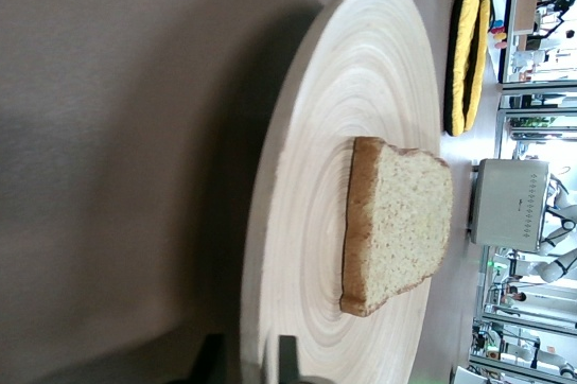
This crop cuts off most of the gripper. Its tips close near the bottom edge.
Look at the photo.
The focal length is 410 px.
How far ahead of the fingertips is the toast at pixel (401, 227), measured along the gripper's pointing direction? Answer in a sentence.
Only counting the approach direction, the toast at pixel (401, 227) is forward of the fingertip plane by 0.141 metres.
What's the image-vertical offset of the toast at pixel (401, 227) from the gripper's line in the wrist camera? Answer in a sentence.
In the end effector's frame, the toast at pixel (401, 227)'s up/down displacement from the approach line is 0.045 metres up.
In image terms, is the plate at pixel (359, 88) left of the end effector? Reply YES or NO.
NO
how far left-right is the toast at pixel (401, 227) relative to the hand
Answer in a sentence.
The sideways correction needed to align the end effector with the toast at pixel (401, 227) is 0.101 metres right.
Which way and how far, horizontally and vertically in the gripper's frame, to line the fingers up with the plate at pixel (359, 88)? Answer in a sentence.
To line the gripper up with the plate at pixel (359, 88) in its own frame, it should move 0.059 metres right and 0.133 metres up.
